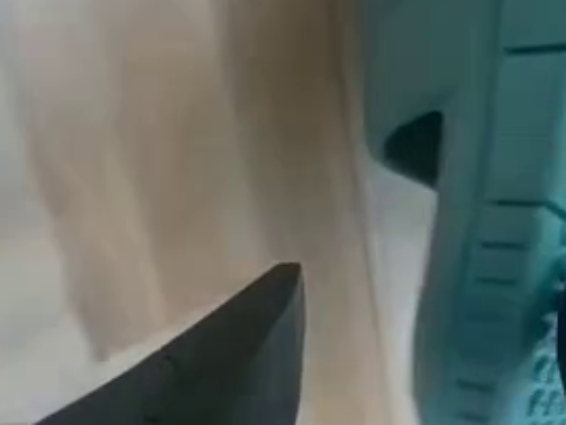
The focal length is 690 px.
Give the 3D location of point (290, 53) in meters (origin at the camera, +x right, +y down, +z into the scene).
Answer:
(0.002, -0.037, 0.158)

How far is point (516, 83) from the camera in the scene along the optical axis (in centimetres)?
10.4

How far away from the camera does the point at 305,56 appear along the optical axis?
16.1cm

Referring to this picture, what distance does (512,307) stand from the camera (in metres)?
0.101

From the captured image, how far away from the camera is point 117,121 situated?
0.438 ft

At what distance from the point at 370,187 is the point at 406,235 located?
23 mm

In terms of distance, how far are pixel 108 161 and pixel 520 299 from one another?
7.9 centimetres

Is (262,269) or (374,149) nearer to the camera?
(374,149)

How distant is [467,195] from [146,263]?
7.0 cm

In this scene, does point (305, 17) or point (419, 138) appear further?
point (305, 17)

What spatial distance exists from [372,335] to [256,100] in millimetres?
81

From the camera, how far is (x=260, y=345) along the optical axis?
0.256 ft

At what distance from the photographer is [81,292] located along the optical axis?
136 millimetres

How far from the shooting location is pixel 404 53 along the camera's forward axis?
4.87 inches

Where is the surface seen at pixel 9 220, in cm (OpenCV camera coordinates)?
(-4.7, 0.1, 12.4)

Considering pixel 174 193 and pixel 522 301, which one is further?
pixel 174 193

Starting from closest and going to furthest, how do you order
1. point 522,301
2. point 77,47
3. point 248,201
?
point 522,301 < point 77,47 < point 248,201

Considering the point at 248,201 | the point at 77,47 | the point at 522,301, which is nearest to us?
the point at 522,301

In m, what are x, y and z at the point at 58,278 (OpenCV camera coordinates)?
(-0.041, 0.012, 0.132)

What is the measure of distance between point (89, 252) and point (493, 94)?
8.0 centimetres

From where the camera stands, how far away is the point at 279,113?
0.160 metres

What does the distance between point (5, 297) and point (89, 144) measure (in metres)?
0.030

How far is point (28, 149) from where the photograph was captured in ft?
0.406
